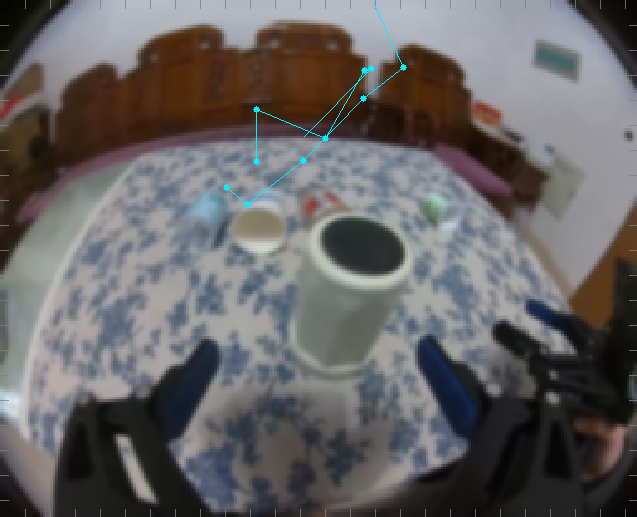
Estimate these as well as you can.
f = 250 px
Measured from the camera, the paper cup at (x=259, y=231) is 12.0 in away.
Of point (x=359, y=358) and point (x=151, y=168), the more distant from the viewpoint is point (x=151, y=168).
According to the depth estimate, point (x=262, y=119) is 44.0 in from the camera.
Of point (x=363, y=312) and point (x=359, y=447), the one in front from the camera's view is point (x=363, y=312).
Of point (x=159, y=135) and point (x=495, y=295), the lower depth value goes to point (x=495, y=295).
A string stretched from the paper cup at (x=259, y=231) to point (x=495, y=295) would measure 14.5 in.
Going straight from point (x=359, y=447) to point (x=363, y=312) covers 5.4 in.
